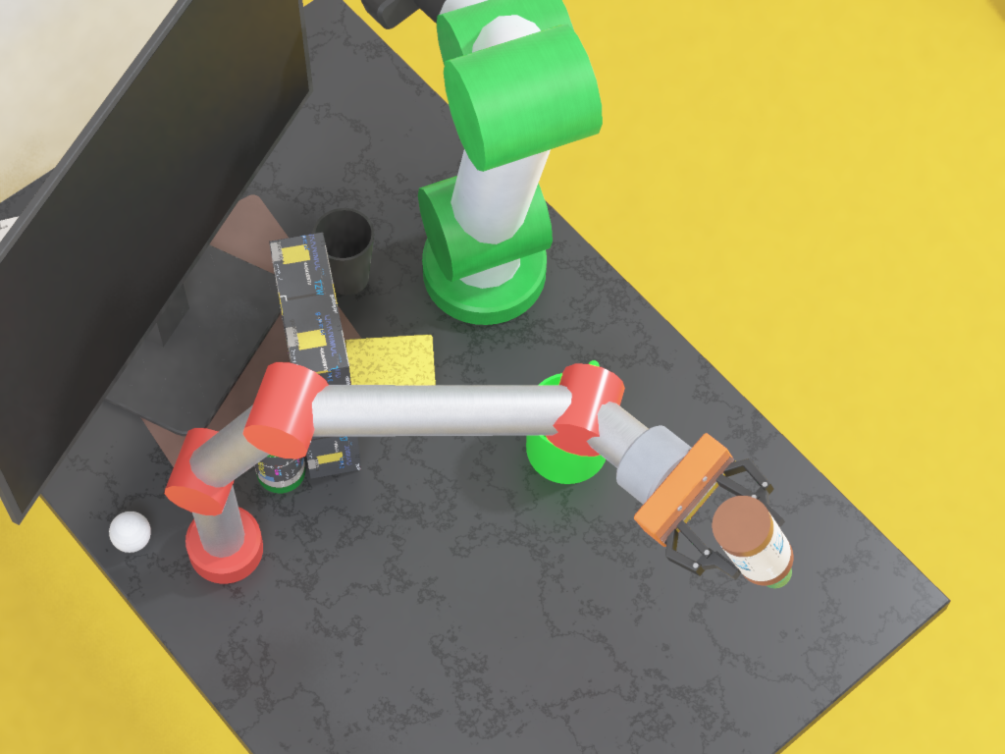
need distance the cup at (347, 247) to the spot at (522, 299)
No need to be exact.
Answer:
roughly 0.2 meters
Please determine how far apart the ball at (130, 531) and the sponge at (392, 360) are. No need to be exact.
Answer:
roughly 0.3 meters
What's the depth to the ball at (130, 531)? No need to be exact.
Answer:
roughly 2.1 meters
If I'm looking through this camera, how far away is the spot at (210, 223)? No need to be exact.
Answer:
roughly 2.2 meters
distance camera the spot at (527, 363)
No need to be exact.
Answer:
roughly 2.3 meters
